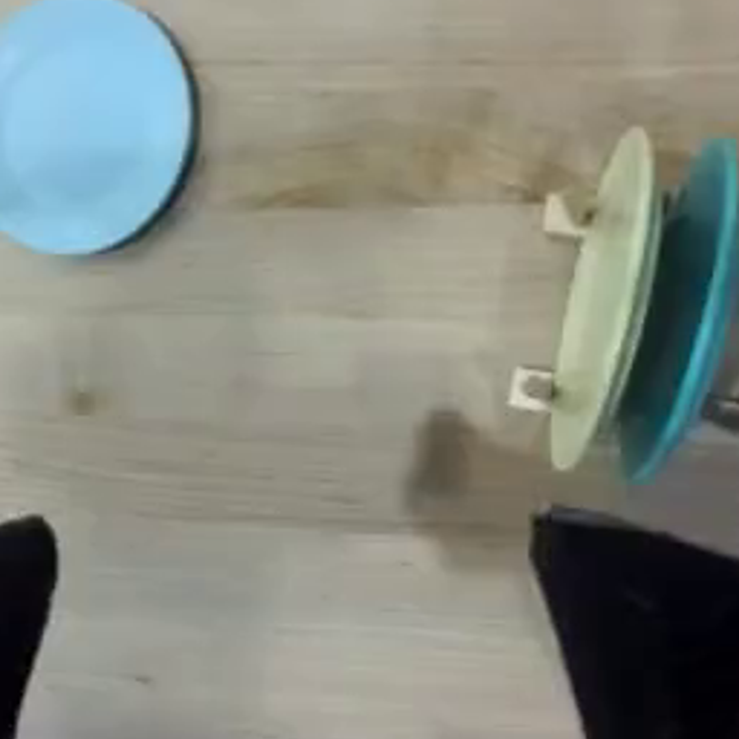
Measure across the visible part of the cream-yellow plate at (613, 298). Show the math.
Real size ≈ 10.4 cm
Edge pixels: (562, 467), (649, 138)
Apparent size = √((649 - 562)² + (467 - 138)²) = 340 px
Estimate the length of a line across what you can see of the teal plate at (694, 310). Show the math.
Real size ≈ 9.9 cm
Edge pixels: (650, 473), (733, 143)
Apparent size = √((733 - 650)² + (473 - 143)²) = 340 px
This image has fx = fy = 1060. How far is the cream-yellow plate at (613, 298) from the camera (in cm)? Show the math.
Depth = focal length · real size / apparent size = 1060 · 10.4 / 340 = 32.4 cm
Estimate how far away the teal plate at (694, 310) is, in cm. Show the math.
Depth = focal length · real size / apparent size = 1060 · 9.9 / 340 = 30.9 cm
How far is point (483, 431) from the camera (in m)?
0.430
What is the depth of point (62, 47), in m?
0.468
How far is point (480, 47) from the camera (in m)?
0.420
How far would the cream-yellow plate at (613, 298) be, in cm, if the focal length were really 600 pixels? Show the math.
Depth = focal length · real size / apparent size = 600 · 10.4 / 340 = 18.4 cm
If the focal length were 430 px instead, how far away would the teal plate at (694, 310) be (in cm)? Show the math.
Depth = focal length · real size / apparent size = 430 · 9.9 / 340 = 12.5 cm
